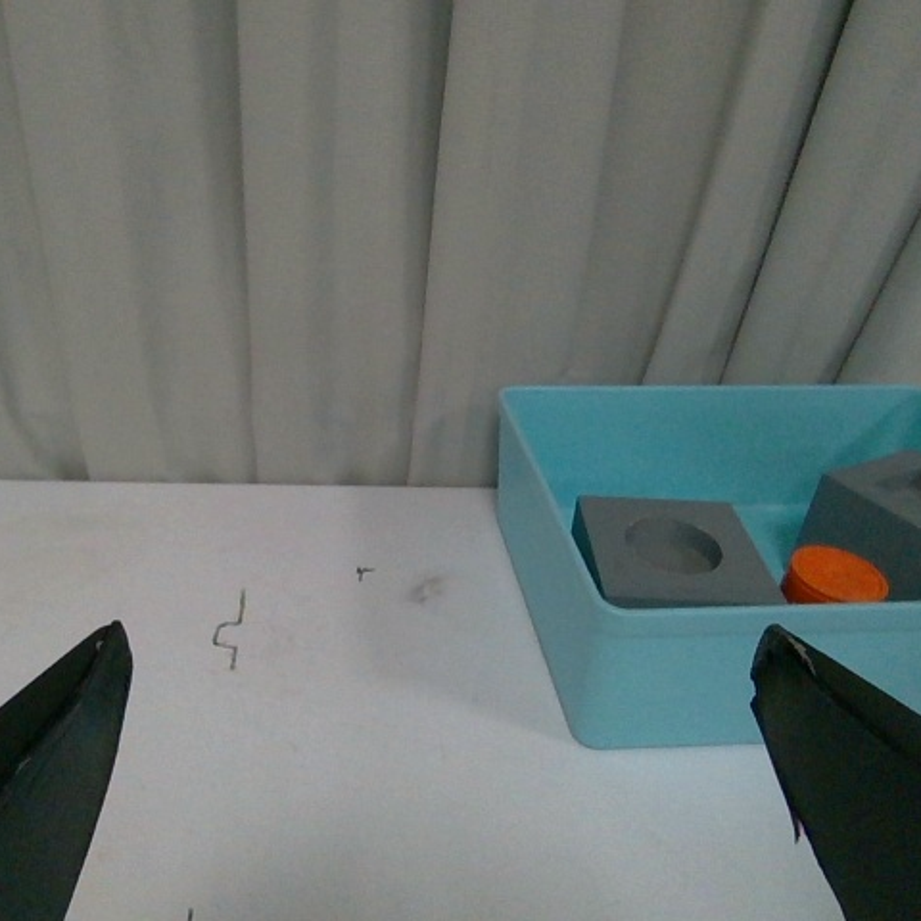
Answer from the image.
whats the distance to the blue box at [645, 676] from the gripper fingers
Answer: approx 296 millimetres
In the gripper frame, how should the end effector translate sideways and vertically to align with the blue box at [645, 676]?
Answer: right: 127 millimetres, down: 193 millimetres
